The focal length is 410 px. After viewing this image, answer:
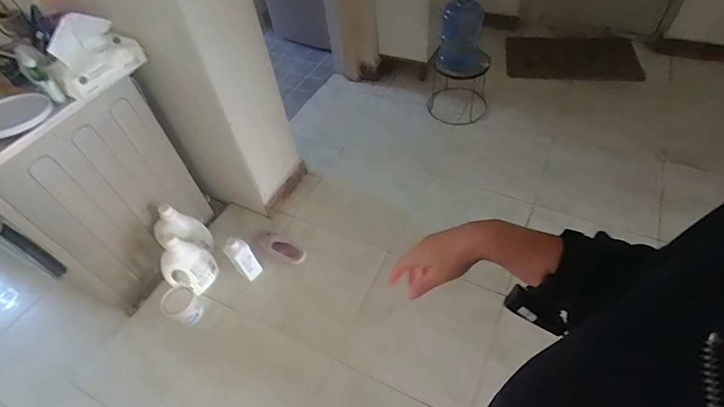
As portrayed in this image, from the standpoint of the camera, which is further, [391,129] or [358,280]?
[391,129]

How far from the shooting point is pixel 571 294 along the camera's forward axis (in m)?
0.46

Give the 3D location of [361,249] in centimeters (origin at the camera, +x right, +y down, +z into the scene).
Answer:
(-0.1, 19.5, 173.4)

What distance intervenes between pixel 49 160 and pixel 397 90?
1.65 m

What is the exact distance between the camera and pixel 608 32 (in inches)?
80.07

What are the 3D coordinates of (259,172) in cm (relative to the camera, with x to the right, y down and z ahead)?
(-43.4, -12.9, 171.5)

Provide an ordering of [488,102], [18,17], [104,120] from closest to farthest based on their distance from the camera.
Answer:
[104,120] → [18,17] → [488,102]

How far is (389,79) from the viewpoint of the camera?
8.028ft

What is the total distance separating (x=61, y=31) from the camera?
1.16 m

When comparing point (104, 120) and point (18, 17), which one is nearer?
point (104, 120)

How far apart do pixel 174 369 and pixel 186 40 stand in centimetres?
116.6

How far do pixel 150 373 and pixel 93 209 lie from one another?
25.42 inches

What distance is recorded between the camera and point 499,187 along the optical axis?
6.141 ft

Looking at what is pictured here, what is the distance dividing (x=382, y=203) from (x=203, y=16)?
950 mm

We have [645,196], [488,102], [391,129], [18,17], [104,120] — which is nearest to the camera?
[104,120]

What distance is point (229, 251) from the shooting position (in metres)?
1.59

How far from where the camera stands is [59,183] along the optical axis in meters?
1.28

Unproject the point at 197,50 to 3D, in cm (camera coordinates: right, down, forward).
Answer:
(-50.9, -47.3, 125.5)

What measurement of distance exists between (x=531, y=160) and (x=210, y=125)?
143.0 cm

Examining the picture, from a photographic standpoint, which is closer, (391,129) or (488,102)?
(488,102)

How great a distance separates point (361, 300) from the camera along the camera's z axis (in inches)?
63.35

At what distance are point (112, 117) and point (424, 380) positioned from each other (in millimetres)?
1377

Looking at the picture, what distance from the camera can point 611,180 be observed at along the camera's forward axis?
5.870ft
